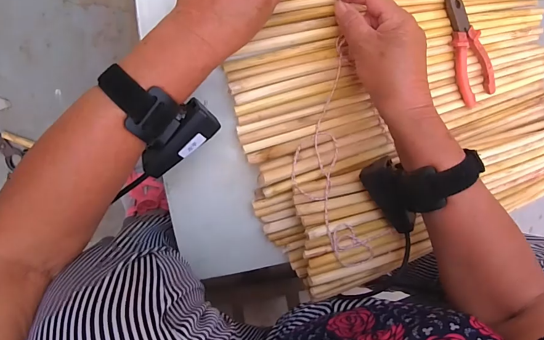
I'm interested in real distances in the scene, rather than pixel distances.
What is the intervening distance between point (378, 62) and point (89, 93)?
0.215 metres

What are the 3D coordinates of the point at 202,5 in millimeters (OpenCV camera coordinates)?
(-49, -115, 246)

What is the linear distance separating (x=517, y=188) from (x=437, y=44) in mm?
206

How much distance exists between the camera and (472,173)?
0.270 metres

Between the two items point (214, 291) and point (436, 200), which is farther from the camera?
point (214, 291)

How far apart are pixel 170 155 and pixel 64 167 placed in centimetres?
9.1

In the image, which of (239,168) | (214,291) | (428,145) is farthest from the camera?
(214,291)

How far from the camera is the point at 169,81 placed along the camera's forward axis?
0.245 m

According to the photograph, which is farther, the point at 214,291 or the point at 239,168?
the point at 214,291

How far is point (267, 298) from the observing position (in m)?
0.638

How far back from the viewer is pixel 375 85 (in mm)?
285

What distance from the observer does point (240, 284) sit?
0.621 metres

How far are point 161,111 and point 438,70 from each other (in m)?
0.295

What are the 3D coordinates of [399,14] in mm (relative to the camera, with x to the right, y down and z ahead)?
(102, -123, 274)

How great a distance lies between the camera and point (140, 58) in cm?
24.4

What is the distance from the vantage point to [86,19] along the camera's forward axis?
1.464 ft

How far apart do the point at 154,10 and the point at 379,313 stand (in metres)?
0.329

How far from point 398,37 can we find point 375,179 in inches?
4.95

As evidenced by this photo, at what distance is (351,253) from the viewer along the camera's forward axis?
0.350 meters

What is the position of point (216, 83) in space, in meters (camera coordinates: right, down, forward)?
(-0.050, -0.078, 0.333)

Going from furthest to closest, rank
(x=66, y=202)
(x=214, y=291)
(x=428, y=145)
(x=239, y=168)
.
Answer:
(x=214, y=291) → (x=239, y=168) → (x=428, y=145) → (x=66, y=202)

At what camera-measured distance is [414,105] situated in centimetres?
27.0
